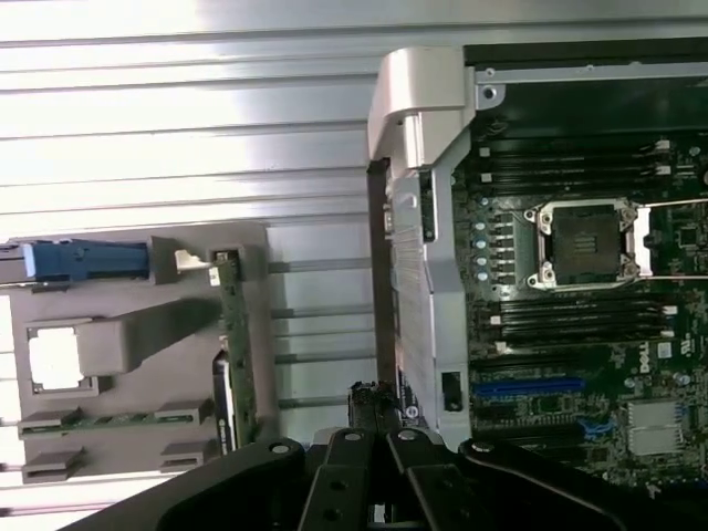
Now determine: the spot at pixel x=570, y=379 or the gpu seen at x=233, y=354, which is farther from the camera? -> the spot at pixel x=570, y=379
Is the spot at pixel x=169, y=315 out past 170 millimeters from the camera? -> yes
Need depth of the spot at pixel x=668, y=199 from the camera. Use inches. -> roughly 14.4 inches
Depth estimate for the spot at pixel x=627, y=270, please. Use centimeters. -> roughly 36.2 centimeters
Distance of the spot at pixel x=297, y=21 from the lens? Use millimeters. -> roughly 369 millimeters
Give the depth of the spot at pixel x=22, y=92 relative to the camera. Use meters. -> roughly 0.368 meters
